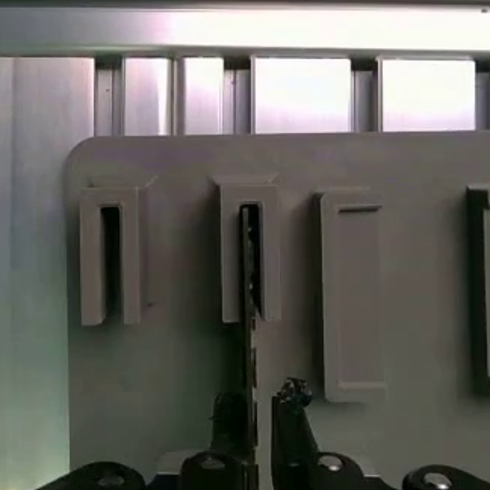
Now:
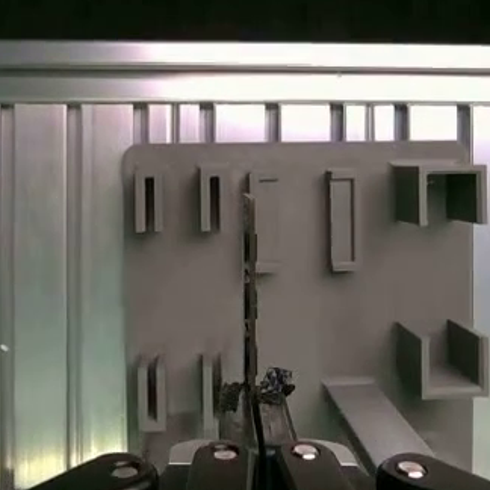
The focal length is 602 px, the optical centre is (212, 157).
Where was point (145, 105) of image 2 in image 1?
[119, 58]
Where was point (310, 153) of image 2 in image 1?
[439, 154]
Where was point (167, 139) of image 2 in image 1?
[159, 127]
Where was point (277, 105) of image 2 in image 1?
[373, 59]
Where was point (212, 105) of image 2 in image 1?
[248, 58]
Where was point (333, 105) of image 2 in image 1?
[480, 60]
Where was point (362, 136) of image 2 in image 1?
out of view
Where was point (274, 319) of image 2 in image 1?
hidden
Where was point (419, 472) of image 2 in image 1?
on the gripper
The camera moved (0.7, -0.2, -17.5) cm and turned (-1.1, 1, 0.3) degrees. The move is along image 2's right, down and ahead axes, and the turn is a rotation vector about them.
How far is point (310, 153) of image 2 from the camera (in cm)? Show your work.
In image 1: (439, 154)
Lens distortion: small
Corrected for the turn = (439, 154) rotated by (1.1, -1, -0.3) degrees = (427, 141)
Disparity in x = 427 - 310 = 117 px
Pixels from centre = 427 - 212 = 215 px
Depth = (focal length · move right - pixels from centre · move ahead) / disparity = (602 · 0.7 - 215 · (-17.5)) / 117 = (421.4 - (-3762.5)) / 117 = 4183.9 / 117 = 35.8 cm
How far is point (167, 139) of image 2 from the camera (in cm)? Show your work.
In image 1: (159, 127)
Lens distortion: small
Corrected for the turn = (159, 127) rotated by (1.1, -1, -0.3) degrees = (148, 116)
Disparity in y = 116 - 139 = -23 px
Pixels from centre = 116 - 157 = -41 px
Depth = (focal length · move down - pixels from centre · move ahead) / disparity = (602 · (-0.2) - (-41) · (-17.5)) / (-23) = (-120.4 - 717.5) / (-23) = -837.9 / (-23) = 36.4 cm
